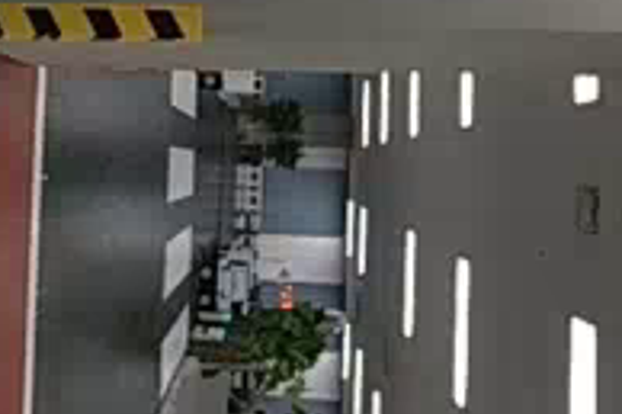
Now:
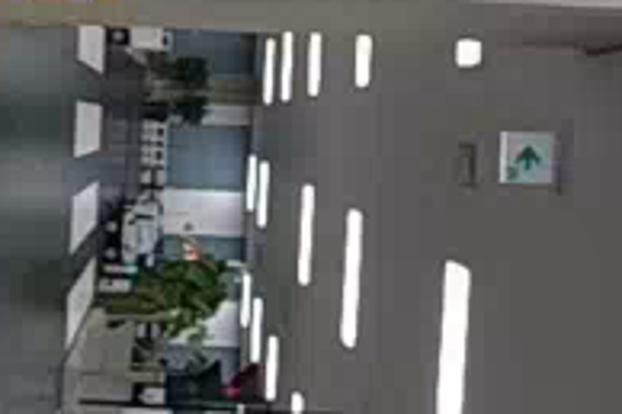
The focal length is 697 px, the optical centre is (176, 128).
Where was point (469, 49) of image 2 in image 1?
[586, 85]
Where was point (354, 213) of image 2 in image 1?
[462, 261]
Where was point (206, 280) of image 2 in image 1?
[303, 330]
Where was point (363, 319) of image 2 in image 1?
[475, 375]
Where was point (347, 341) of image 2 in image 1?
[458, 399]
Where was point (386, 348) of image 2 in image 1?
[502, 408]
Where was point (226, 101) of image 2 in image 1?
[321, 143]
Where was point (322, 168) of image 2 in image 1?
[425, 213]
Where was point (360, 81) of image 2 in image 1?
[464, 122]
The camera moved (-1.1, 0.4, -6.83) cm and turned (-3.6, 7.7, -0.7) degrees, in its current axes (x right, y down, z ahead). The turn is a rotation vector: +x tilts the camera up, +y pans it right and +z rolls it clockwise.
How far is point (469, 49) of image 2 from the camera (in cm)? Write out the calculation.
Match in image 1: (586, 85)
Lens distortion: small
Without the rotation = (586, 85) rotated by (3.6, -7.7, 0.7) degrees = (471, 49)
Parallax in x = 471 − 469 = 2 px, too small to triangulate
Depth by eye ≈ 399.4 cm
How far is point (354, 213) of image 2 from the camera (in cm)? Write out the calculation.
Match in image 1: (462, 261)
Lens distortion: small
Without the rotation = (462, 261) rotated by (3.6, -7.7, 0.7) degrees = (354, 214)
Parallax in y = 214 − 213 = 1 px, too small to triangulate
Depth by eye ≈ 641.9 cm
